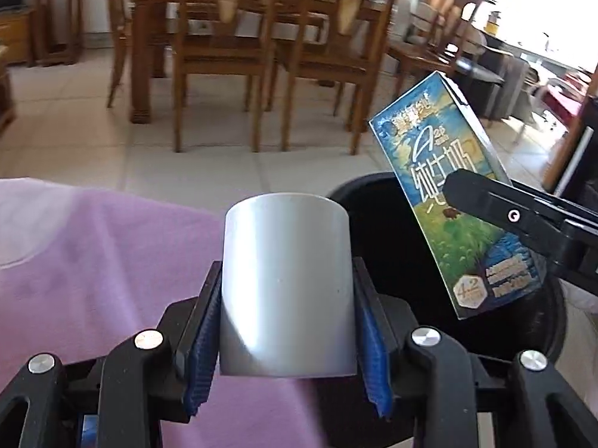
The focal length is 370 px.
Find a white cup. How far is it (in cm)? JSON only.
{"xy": [286, 286], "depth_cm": 9.3}
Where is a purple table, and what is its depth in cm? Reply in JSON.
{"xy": [58, 260], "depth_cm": 25.0}
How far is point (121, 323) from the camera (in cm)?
21.9
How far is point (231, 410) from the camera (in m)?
0.185
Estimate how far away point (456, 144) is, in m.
0.167
